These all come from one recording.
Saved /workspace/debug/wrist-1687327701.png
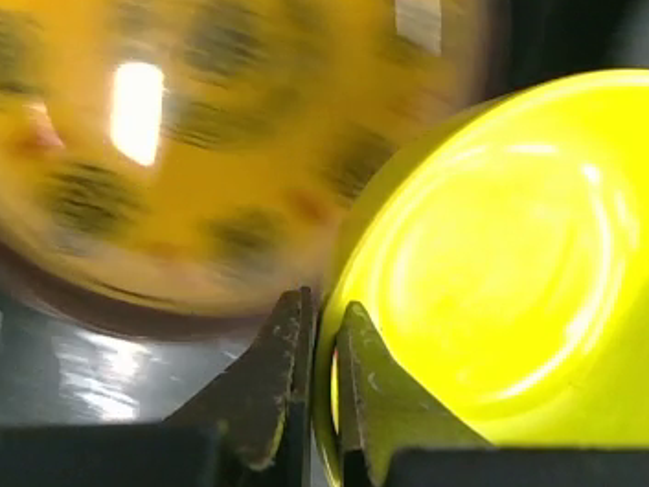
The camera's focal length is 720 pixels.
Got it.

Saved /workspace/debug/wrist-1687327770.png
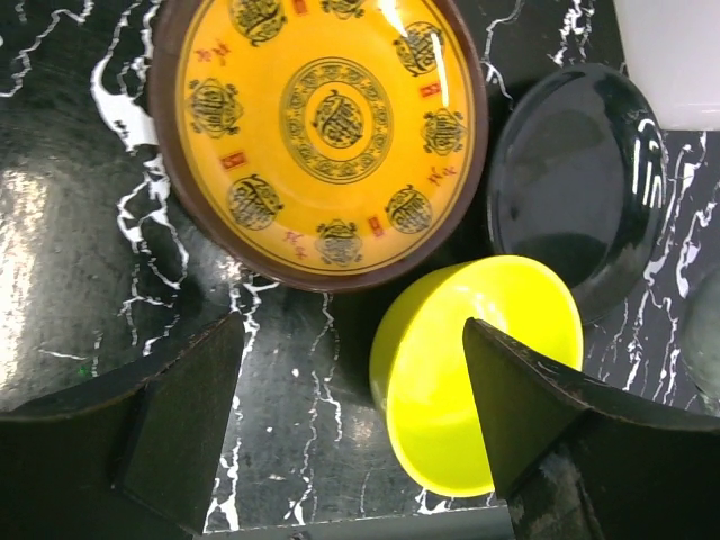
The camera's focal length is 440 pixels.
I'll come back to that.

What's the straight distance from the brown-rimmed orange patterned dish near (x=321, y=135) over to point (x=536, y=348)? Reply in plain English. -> Straight line: 15.5 cm.
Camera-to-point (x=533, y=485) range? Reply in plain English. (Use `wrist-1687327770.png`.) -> Around 9.3 cm.
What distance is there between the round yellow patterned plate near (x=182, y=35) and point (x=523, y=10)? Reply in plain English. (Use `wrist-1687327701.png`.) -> About 10.0 cm.
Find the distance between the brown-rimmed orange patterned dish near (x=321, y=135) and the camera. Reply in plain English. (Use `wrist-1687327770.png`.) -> 19.5 cm from the camera.
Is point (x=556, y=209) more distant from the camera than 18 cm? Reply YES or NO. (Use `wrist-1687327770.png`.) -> YES
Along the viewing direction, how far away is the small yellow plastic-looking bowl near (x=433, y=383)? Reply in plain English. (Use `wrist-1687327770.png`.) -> That's 24.1 cm.
